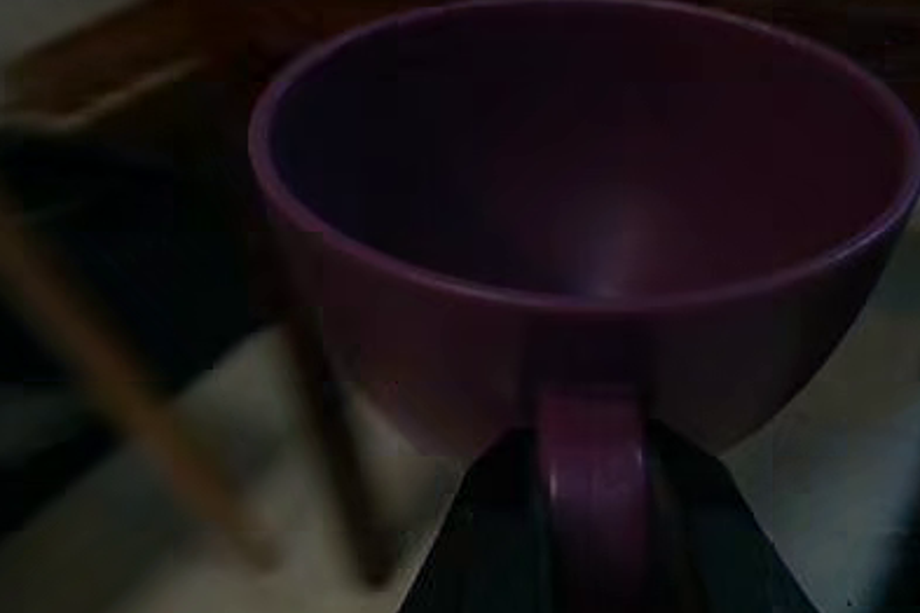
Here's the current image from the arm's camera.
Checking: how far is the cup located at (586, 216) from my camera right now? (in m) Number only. 0.177
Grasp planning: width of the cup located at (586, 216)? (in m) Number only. 0.078
